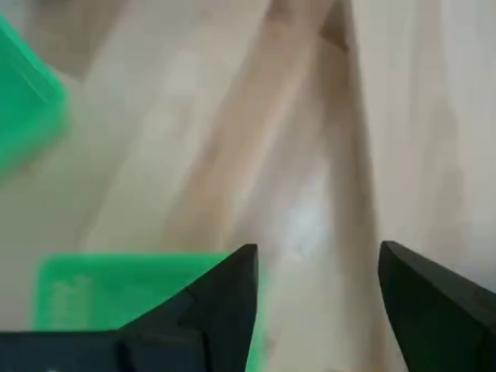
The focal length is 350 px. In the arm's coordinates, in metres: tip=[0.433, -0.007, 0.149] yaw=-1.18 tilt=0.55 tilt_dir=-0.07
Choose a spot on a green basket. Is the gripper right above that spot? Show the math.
Green basket: pixel (0, 101)
Spot straight below the gripper: (243, 249)
Gap right in the picture ≈ -0.158 m
Gap up in the picture ≈ 0.093 m
Picture right, in the arm's axes = (cos(yaw), sin(yaw)) = (cos(-1.18), sin(-1.18)) = (0.381, -0.925)
Picture up, in the arm's axes = (-sin(yaw), cos(yaw)) = (0.925, 0.381)
Move = gap right × picture right + gap up × picture up = -0.158 × (0.381, -0.925) + 0.093 × (0.925, 0.381) = (0.026, 0.182) m
New position = tip + move = (0.433, -0.007) + (0.026, 0.182) = (0.459, 0.175) m
Distance to move = √(0.026² + 0.182²) = 0.184 m
Lined up (within 0.02 m)? 0.184 ≥ 0.02, so no
